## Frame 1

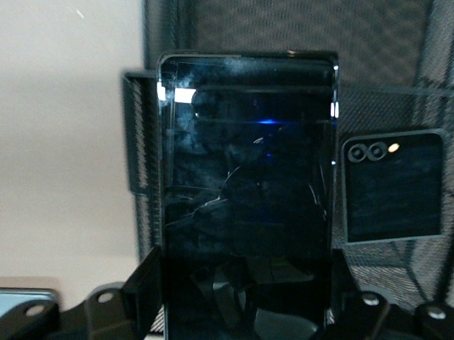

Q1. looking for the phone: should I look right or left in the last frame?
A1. Right.

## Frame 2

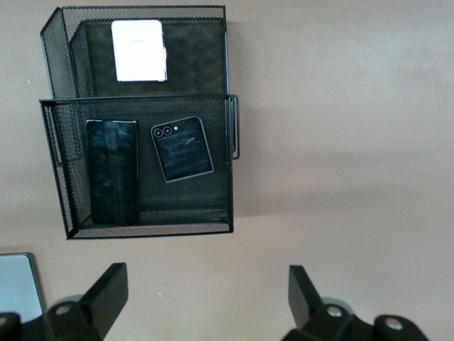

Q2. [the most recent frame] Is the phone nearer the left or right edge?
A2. Left.

